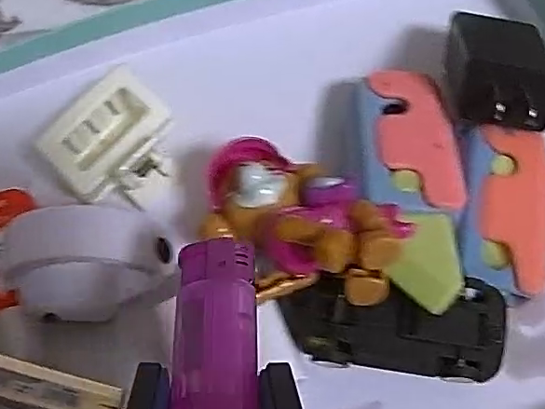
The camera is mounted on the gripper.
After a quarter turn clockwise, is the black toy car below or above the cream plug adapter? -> below
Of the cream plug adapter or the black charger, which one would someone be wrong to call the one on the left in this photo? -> the black charger
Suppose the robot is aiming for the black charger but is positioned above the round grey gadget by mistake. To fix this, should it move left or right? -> right
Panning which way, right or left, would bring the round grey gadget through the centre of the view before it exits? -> left
